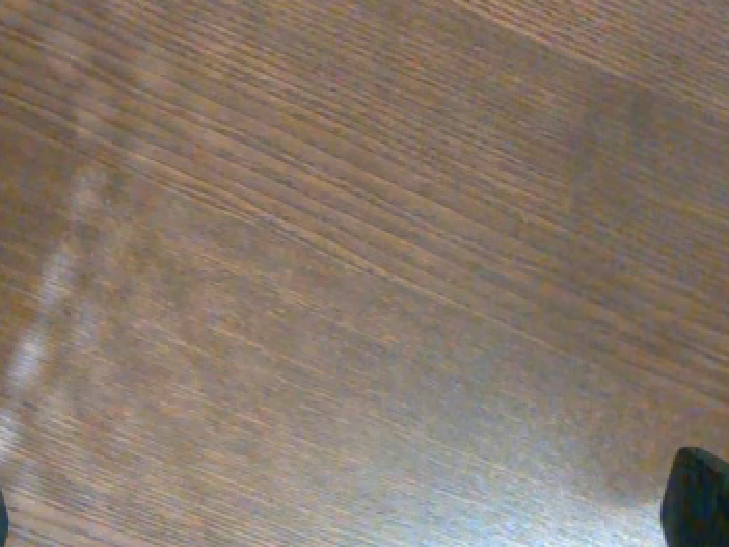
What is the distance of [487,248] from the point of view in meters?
0.262

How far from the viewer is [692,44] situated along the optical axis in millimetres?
250

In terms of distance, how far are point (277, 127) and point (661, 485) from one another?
8.26 inches

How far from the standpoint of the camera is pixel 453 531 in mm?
282

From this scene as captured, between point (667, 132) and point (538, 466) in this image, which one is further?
point (538, 466)

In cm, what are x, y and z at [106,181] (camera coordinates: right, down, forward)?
(-10.0, -3.5, 25.6)

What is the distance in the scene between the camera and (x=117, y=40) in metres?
0.247

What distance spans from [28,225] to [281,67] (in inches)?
4.60

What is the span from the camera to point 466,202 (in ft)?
0.849

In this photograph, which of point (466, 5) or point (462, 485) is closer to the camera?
point (466, 5)

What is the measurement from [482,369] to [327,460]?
0.073 m

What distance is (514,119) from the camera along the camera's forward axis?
254 millimetres

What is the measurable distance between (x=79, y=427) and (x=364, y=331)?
0.123 metres

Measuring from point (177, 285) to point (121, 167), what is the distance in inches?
1.99

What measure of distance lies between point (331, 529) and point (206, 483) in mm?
55

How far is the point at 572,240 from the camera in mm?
262

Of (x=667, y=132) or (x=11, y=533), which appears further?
(x=11, y=533)

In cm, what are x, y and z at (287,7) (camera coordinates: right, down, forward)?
(-2.9, -9.9, 24.6)

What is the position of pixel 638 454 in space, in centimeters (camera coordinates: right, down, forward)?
(11.0, 7.3, 27.7)

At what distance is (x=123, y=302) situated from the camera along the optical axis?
10.40 inches

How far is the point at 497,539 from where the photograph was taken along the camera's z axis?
0.283 m
